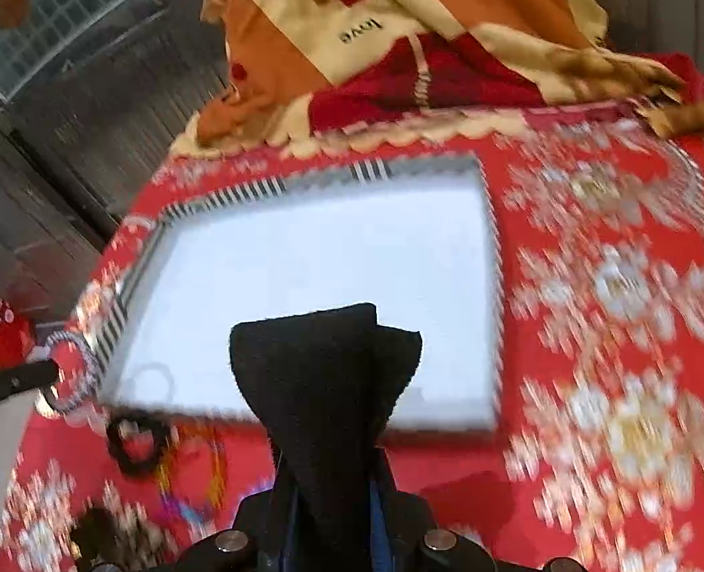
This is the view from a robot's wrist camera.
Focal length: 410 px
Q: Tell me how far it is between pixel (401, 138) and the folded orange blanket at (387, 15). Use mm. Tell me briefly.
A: About 204mm apart.
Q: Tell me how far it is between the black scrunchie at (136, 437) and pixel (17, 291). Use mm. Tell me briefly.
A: About 2154mm apart.
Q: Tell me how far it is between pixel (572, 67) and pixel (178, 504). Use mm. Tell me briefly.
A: About 571mm apart.
